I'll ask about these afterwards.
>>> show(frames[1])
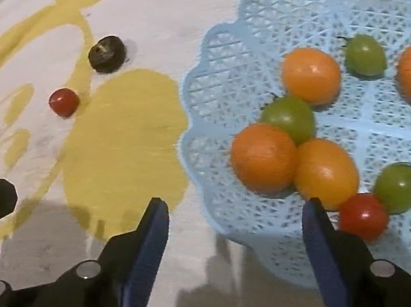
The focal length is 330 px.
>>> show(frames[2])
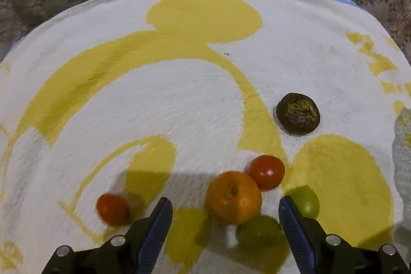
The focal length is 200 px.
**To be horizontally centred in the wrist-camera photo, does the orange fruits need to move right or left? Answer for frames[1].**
Left

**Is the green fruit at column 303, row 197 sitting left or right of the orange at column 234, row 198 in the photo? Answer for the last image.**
Right

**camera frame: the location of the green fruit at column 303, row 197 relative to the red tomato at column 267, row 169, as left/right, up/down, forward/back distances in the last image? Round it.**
3 cm to the right, 2 cm down, 0 cm back

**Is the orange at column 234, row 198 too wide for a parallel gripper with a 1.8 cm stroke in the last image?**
Yes

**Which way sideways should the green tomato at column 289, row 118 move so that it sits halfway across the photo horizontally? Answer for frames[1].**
Left

